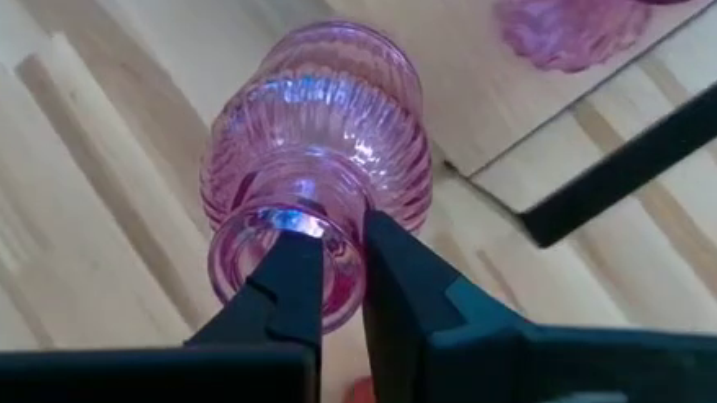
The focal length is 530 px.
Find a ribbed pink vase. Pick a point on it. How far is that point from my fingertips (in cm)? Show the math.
Where the fingertips would meet: pixel (339, 237), depth ≈ 10.9 cm
Ribbed pink vase: pixel (317, 157), depth ≈ 11.2 cm
Ahead = object depth - fingertip depth = 11.2 - 10.9 = 0.3 cm
Right of the fingertips ≈ -0.4 cm
Down from the fingertips ≈ -1.6 cm
Total distance = √(ahead² + right² + down²) = √(0.3² + (-0.4)² + (-1.6)²) = 1.7 cm
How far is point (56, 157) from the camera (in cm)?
35.5
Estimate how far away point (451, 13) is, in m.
0.265
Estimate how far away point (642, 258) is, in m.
0.294
